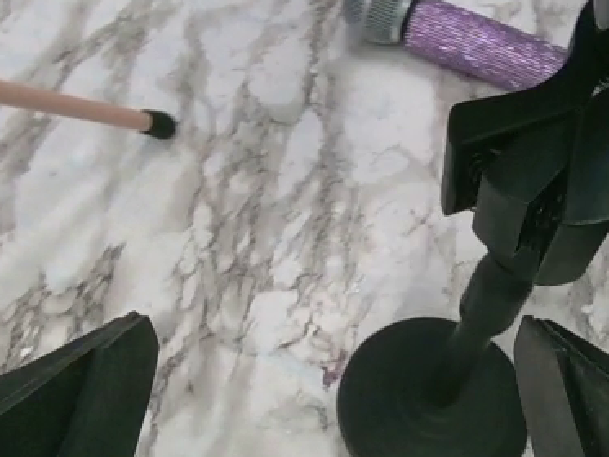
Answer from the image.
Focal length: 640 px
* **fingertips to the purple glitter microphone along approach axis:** 326 millimeters
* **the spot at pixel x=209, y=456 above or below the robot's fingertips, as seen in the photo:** Below
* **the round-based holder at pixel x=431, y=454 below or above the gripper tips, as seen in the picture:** Below
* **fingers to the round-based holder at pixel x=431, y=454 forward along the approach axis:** 57 millimeters
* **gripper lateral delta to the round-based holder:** Right: 44 millimeters
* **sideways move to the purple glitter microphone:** Right: 63 millimeters
